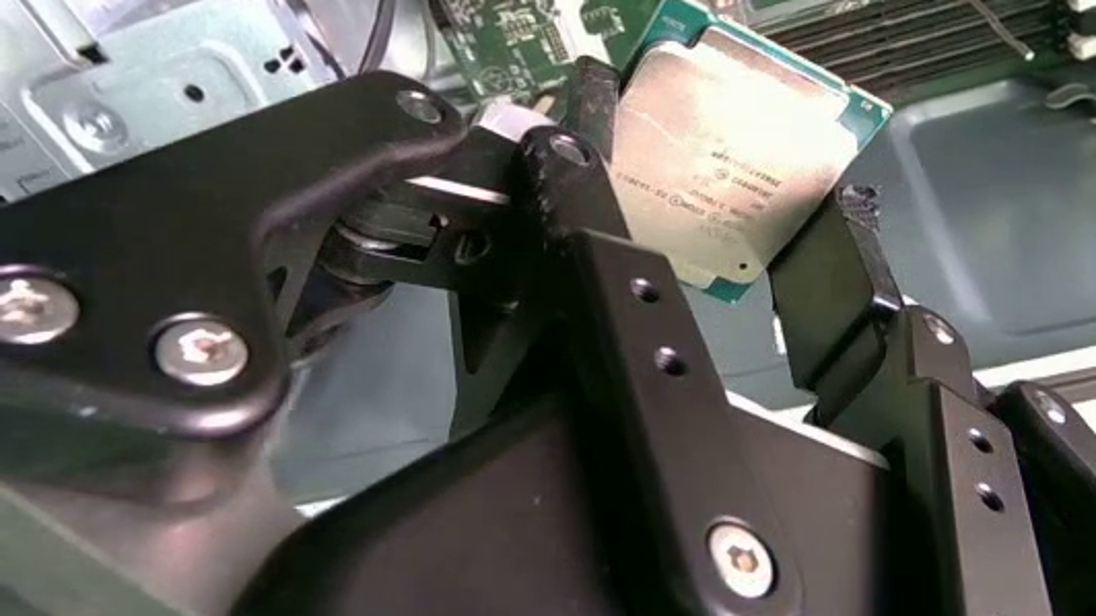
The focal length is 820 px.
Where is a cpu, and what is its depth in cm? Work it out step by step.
Pixel: (732, 174)
Opposite edges: (618, 103), (817, 208)
Size in pixels = √((817 − 618)² + (208 − 103)²) = 225 px
Physical size ≈ 4.2 cm
Depth = focal length × physical size ÷ size in pixels = 820 × 4.2 ÷ 225 = 15.3 cm
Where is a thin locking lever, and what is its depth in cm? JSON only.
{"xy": [998, 21], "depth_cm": 30.6}
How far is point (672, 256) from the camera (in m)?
0.16
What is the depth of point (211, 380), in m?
0.06
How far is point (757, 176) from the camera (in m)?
0.15
